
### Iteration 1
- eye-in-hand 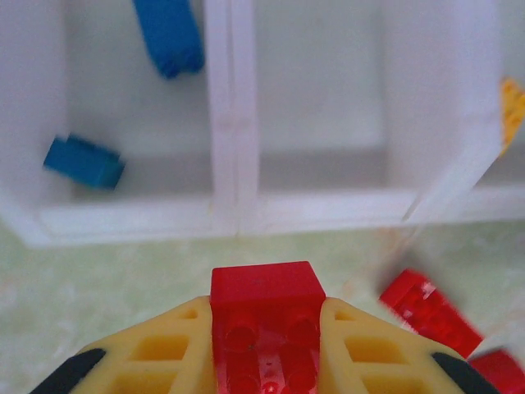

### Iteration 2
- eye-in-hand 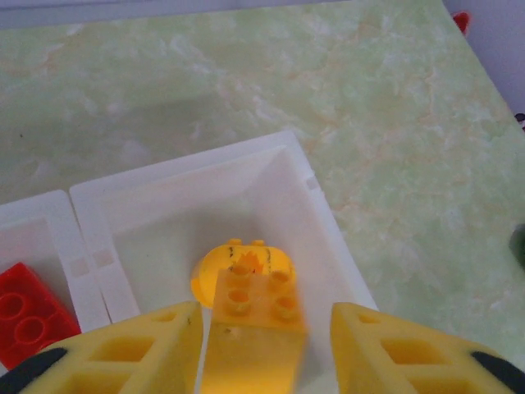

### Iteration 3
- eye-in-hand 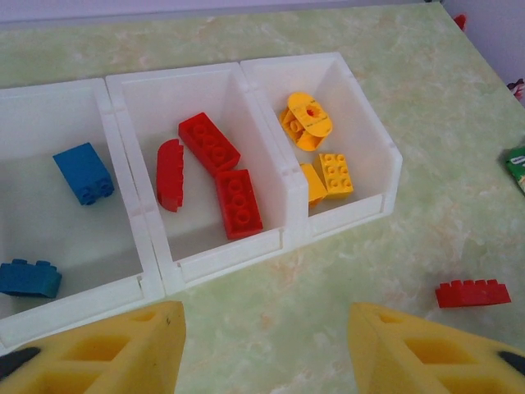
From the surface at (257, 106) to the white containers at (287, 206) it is 96 millimetres.
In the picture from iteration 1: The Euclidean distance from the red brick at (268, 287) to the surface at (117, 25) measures 215 millimetres.
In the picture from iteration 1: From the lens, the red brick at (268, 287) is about 88 millimetres away.
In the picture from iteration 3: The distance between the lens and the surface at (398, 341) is 67 millimetres.
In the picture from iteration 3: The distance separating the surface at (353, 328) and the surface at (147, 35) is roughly 428 millimetres.
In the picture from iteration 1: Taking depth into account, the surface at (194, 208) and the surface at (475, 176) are 154 millimetres apart.
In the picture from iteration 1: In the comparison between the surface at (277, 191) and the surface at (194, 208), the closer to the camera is the surface at (194, 208).
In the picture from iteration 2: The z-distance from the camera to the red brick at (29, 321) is 163 millimetres.
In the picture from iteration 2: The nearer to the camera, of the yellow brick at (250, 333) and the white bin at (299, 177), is the yellow brick.
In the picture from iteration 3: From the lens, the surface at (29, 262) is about 265 millimetres away.
